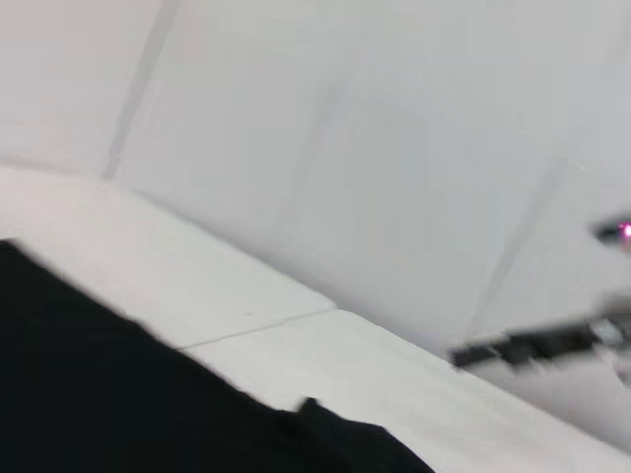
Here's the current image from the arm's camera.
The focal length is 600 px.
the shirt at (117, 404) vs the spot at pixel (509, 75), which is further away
The spot at pixel (509, 75).
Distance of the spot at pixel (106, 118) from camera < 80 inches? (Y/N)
Y.
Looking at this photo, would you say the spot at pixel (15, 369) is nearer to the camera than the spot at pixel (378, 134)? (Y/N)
Y.
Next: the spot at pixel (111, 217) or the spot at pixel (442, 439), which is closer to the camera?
The spot at pixel (442, 439).
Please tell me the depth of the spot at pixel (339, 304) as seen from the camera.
37.5 inches.
